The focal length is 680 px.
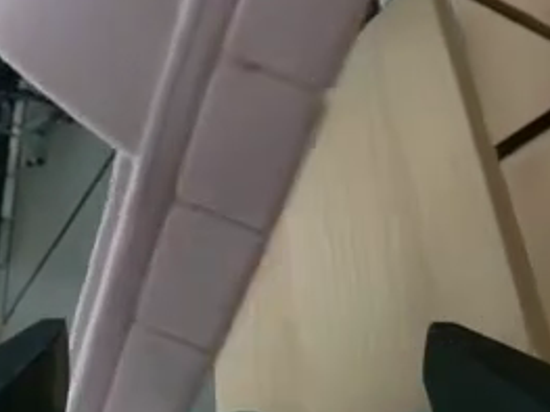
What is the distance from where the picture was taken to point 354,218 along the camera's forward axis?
12.49 inches

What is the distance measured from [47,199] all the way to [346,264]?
4.14 metres

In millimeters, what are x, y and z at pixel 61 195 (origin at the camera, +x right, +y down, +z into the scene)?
(-1281, -63, 3934)

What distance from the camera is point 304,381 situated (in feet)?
1.04

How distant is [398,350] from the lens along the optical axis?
10.79 inches

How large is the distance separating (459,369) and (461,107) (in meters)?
0.20

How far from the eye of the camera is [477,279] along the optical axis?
0.826 feet

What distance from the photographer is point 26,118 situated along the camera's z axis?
15.202 ft

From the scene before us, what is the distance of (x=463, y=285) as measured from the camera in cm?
25.6

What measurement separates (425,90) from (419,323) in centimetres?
10.0

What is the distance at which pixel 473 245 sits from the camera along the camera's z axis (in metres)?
0.26

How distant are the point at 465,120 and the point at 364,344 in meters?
0.10

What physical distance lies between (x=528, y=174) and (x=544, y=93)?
0.05 metres

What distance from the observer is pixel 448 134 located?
0.926 ft

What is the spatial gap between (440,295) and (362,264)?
0.157 ft

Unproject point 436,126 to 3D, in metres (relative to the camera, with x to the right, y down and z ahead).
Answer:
(0.064, -0.032, 0.289)

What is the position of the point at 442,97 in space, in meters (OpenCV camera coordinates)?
(0.067, -0.044, 0.291)

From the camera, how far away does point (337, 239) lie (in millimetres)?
324
